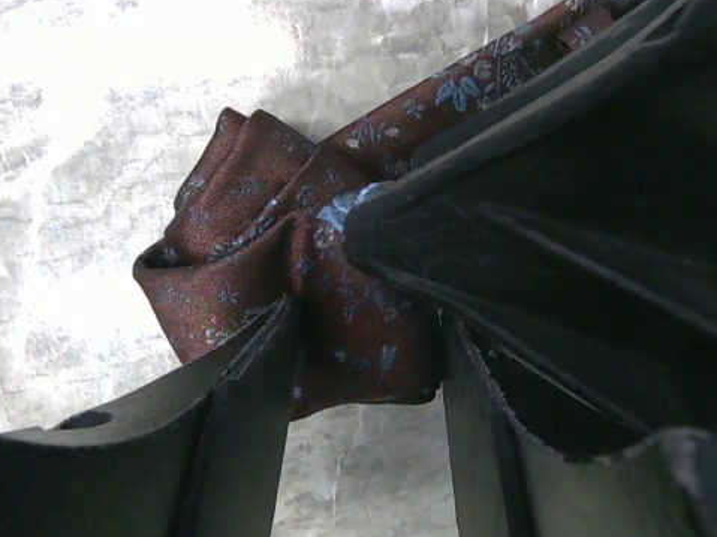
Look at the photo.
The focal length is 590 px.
<question>How far is the spot at (x=3, y=231) from the spot at (x=41, y=222)? Answer in centimeters.</question>
<answer>1.1</answer>
<question>How far is the spot at (x=96, y=382) from the spot at (x=683, y=277)? Answer in centimeters.</question>
<answer>16.5</answer>
<question>How far is the spot at (x=597, y=255) from the spot at (x=81, y=358)? Answer in centimeters.</question>
<answer>15.3</answer>
<question>Is the spot at (x=683, y=277) or the spot at (x=295, y=352) the nearer one?</question>
<answer>spot at (x=683, y=277)</answer>
<question>Along the viewing direction, how far away is the spot at (x=96, y=382)? Answer in centimeters.</question>
<answer>18.3</answer>
<question>Tell me the distance from the camera to the spot at (x=81, y=358). Answer in centimeters.</question>
<answer>18.1</answer>
<question>For the spot at (x=597, y=255) and the spot at (x=41, y=222), whose distance to the camera is larger?</question>
<answer>spot at (x=41, y=222)</answer>
